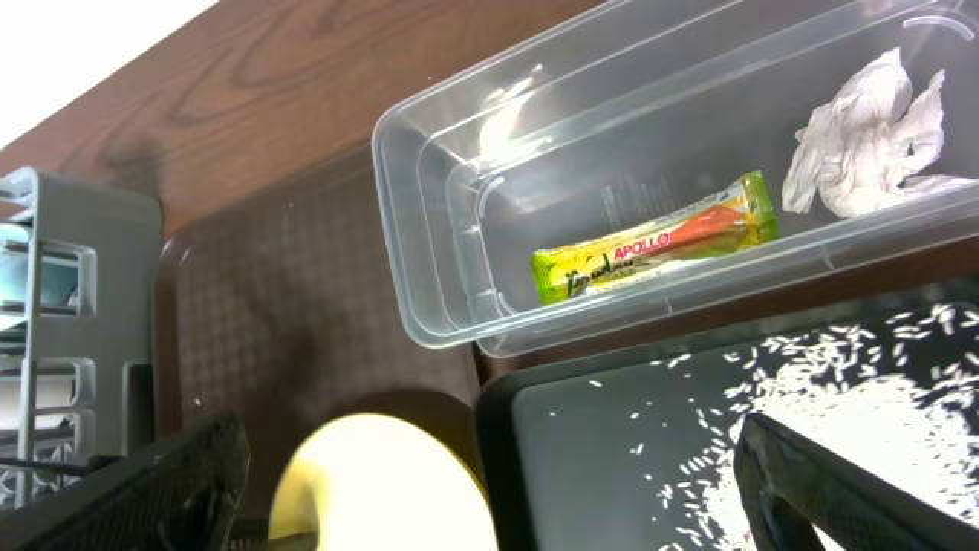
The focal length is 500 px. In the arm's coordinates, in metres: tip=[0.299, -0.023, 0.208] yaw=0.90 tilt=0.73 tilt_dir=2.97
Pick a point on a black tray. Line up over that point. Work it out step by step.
Black tray: at (575, 499)
Spot straight below the gripper: (630, 400)
Error right in the picture ~ -0.034 m
Error up in the picture ~ -0.059 m
Picture right, in the arm's axes = (cos(yaw), sin(yaw)) = (cos(0.90), sin(0.90)) = (0.622, 0.783)
Picture up, in the arm's axes = (-sin(yaw), cos(yaw)) = (-0.783, 0.622)
Move = error right * picture right + error up * picture up = -0.034 * (0.622, 0.783) + (-0.059) * (-0.783, 0.622) = (0.025, -0.063) m
New position = tip + move = (0.299, -0.023) + (0.025, -0.063) = (0.324, -0.086) m
Length of the move = sqrt(0.025**2 + (-0.063)**2) = 0.068 m
Lined up to begin with (within 0.02 m)? 0.068 >= 0.02, so no
